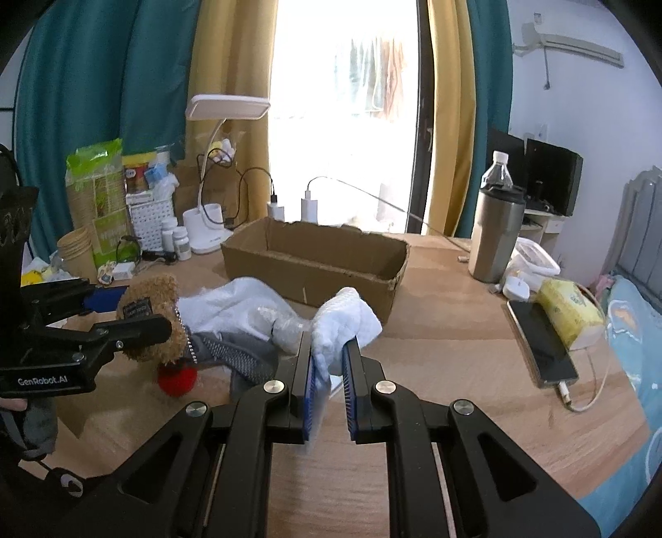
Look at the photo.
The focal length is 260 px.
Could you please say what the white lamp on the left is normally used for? It is normally used to light up the area around it.
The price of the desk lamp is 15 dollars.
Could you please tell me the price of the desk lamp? 15 dollars
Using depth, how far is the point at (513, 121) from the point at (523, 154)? Looks like 43.1cm.
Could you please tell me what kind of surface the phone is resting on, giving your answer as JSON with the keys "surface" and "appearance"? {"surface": "table", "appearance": "light brown wood grain"}
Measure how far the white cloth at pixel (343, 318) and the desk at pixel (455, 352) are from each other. approx 22.0cm
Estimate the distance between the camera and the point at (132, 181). About 38.4cm from the camera.
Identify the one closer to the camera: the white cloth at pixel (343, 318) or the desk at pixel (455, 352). Going with the white cloth.
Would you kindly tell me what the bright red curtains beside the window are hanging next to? The curtains beside the window are actually teal and yellow, not bright red.
